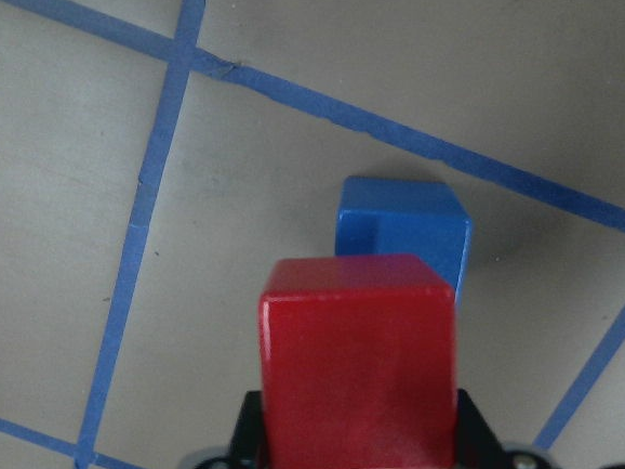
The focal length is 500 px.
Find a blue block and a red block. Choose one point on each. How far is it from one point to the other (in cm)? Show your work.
Blue block: at (386, 217), depth ~ 18.3 cm
Red block: at (357, 328), depth ~ 12.6 cm
Offset across the image ~ 3.4 cm
Depth offset = 18.3 - 12.6 = 5.7 cm
Total distance = sqrt(offset across the image**2 + depth offset**2) = sqrt(3.4**2 + 5.7**2) = 6.6 cm
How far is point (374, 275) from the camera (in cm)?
14.1
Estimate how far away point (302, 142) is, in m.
0.226
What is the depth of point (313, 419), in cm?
12.9
